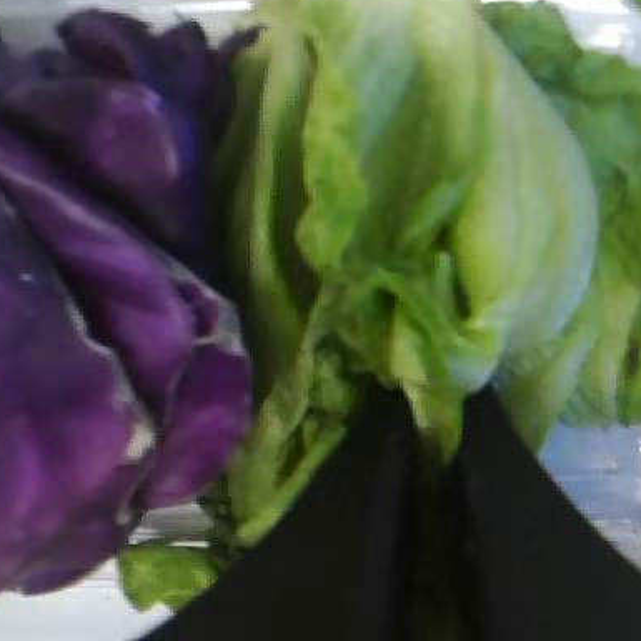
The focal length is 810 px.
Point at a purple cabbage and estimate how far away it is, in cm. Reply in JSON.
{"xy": [32, 342], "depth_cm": 10.6}
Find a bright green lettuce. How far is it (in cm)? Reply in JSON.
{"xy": [432, 208], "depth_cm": 10.3}
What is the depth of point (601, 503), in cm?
14.9
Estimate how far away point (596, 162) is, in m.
0.12
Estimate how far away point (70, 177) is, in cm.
10.7
